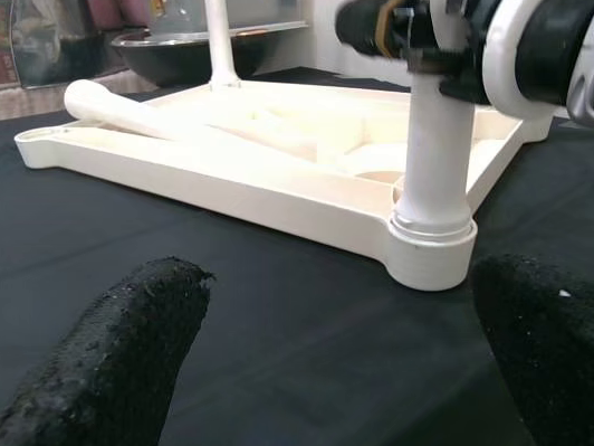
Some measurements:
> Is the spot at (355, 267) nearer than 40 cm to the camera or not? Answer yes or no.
Yes
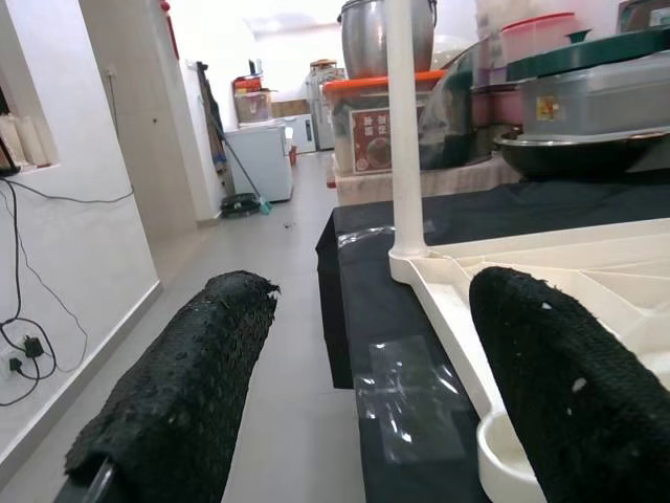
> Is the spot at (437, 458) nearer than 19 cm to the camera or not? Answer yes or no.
No
